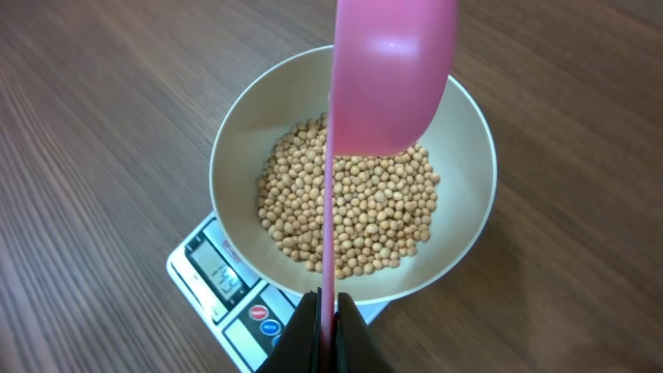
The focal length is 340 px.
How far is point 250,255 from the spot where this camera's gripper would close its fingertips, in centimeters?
10.7

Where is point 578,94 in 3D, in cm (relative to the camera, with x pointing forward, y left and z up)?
(30.9, -23.3, 8.5)

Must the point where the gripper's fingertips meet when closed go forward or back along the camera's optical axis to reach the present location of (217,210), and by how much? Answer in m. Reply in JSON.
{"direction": "forward", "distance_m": 0.099}

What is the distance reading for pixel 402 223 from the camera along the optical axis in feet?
0.77

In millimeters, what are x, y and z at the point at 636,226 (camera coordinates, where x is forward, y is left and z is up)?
(262, -243, -32)

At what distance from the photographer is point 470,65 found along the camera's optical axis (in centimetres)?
33.3

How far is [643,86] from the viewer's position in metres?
0.30

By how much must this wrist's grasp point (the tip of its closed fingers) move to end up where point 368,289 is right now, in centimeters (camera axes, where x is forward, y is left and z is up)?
(10.1, -2.4, -2.6)

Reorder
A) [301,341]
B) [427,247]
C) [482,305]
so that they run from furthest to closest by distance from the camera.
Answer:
1. [482,305]
2. [427,247]
3. [301,341]

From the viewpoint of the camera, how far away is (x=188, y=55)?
379 millimetres

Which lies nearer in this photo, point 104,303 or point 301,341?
point 301,341

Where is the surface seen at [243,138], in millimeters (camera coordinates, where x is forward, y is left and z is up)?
(231, 58, 33)

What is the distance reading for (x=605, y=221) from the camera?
0.27 metres

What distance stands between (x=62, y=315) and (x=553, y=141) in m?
0.46

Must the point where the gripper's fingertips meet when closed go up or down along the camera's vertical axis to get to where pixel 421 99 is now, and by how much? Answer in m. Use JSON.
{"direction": "up", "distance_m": 0.063}

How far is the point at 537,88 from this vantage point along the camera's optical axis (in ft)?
1.04

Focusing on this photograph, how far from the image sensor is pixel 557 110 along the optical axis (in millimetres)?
306

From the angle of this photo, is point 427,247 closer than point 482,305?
Yes

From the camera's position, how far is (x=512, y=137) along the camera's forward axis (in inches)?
11.84

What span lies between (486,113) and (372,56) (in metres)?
0.25

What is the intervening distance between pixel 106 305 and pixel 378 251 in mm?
239

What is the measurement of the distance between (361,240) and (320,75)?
12.2cm

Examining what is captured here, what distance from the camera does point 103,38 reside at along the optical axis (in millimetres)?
404

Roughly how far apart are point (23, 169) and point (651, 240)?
1.897 feet

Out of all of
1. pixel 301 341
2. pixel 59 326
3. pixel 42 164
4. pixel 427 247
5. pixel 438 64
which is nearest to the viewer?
pixel 301 341

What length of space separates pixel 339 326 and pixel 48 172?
0.40 metres
